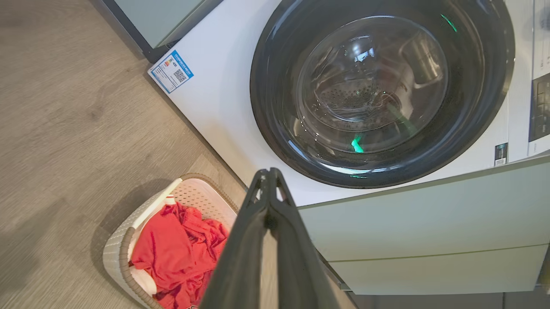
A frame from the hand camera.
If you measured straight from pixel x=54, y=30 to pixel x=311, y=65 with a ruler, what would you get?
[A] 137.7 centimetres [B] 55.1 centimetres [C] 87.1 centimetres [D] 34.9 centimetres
[B]
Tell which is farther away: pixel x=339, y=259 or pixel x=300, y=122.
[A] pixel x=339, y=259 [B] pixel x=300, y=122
[A]
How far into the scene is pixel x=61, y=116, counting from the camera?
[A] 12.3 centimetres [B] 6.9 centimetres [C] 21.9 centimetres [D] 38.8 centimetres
[D]
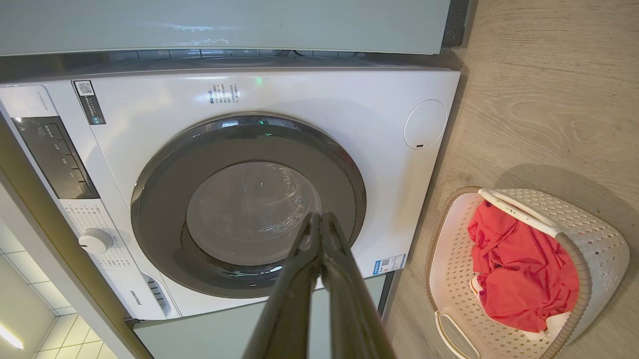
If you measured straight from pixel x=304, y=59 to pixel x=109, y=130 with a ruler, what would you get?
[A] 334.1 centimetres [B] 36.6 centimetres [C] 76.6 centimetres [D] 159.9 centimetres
[B]
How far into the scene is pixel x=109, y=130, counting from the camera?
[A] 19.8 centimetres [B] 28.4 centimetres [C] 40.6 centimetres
[C]
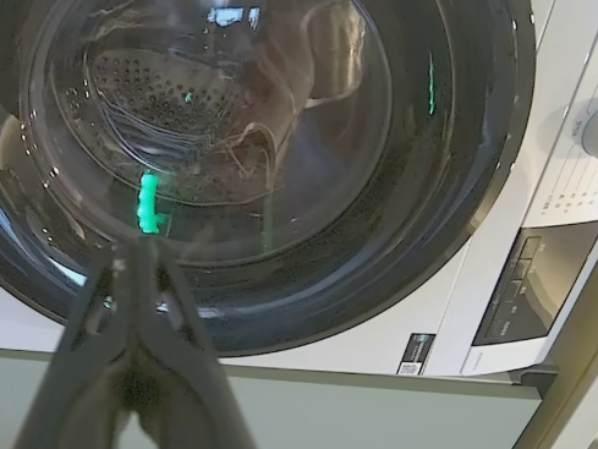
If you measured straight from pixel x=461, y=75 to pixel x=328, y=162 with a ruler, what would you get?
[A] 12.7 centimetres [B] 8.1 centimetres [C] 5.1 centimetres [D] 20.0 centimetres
[A]
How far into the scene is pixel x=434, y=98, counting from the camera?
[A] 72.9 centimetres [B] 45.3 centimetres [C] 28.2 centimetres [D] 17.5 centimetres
[B]
